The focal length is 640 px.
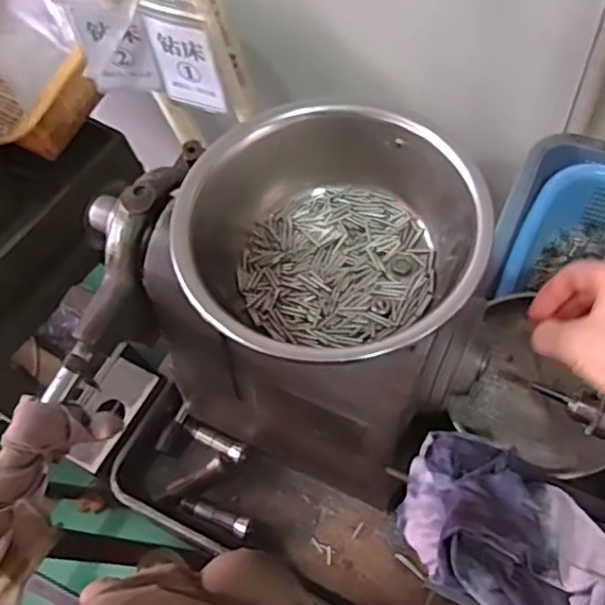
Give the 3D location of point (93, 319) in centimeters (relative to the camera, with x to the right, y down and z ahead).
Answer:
(-14.9, 1.3, 47.5)

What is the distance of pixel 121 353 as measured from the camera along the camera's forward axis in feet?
2.314

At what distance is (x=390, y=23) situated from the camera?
2.728 feet

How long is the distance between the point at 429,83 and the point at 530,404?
0.549 metres

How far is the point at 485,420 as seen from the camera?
1.562 feet

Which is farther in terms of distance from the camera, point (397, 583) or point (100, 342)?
point (397, 583)

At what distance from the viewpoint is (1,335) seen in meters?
0.859

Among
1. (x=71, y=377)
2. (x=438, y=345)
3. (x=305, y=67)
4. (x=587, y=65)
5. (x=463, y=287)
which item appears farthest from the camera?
(x=305, y=67)

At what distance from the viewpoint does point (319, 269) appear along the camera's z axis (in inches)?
16.56

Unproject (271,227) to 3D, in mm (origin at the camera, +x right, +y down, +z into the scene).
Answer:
(-19, -51, 441)

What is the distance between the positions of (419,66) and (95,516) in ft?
3.521

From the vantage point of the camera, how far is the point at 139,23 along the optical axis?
565 millimetres

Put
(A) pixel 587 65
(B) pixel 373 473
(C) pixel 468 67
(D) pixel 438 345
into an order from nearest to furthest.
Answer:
1. (D) pixel 438 345
2. (B) pixel 373 473
3. (A) pixel 587 65
4. (C) pixel 468 67

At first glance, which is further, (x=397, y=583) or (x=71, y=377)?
(x=397, y=583)

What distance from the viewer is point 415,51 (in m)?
0.848

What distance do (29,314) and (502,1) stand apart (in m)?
0.706

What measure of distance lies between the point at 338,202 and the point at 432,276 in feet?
0.279

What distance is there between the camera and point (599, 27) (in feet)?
2.188

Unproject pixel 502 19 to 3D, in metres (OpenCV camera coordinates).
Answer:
(0.239, -0.333, 0.757)

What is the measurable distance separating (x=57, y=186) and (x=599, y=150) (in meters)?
0.672

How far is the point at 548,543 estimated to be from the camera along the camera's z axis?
1.210ft

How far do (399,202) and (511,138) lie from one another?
500mm

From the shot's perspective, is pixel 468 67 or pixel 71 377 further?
pixel 468 67
